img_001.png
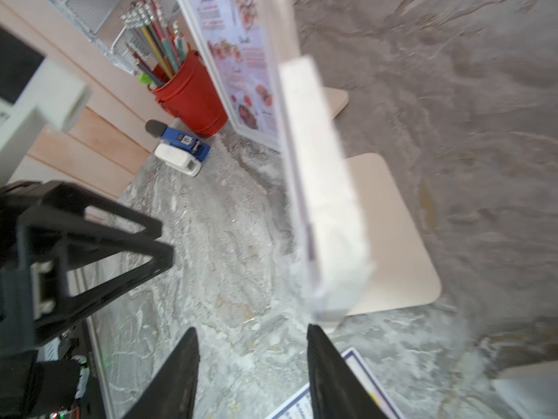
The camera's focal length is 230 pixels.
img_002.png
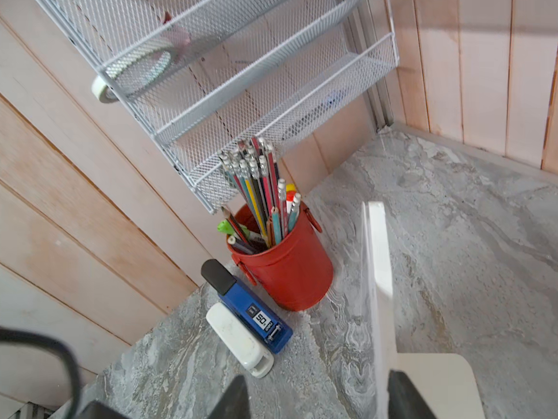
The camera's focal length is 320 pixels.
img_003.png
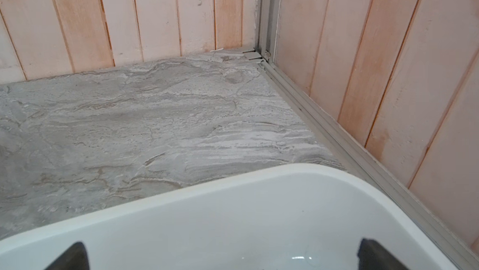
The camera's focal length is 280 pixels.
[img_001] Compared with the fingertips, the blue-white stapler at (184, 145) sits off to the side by 0.135 m left.
